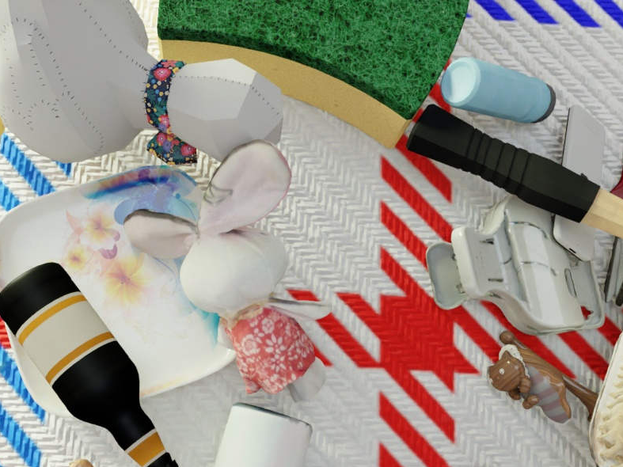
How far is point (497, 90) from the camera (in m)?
0.60
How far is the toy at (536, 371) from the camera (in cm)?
59.1
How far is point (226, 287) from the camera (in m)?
0.50
